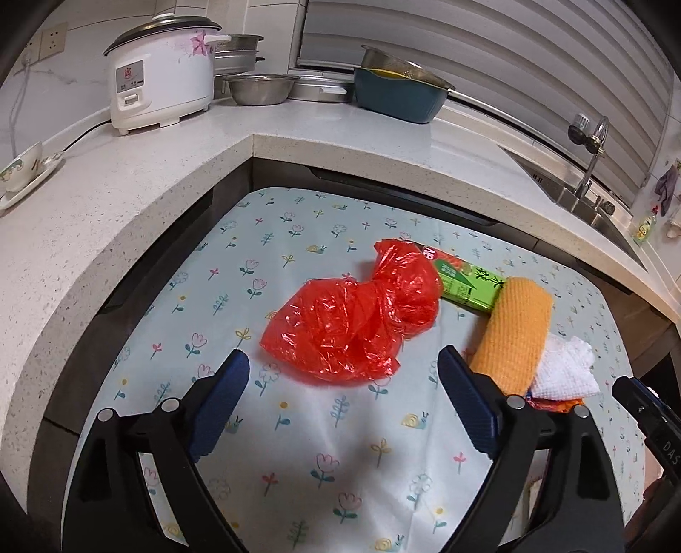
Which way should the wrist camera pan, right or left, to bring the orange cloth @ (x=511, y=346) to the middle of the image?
Right.
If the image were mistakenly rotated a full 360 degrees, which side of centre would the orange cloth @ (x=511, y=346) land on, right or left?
Right.
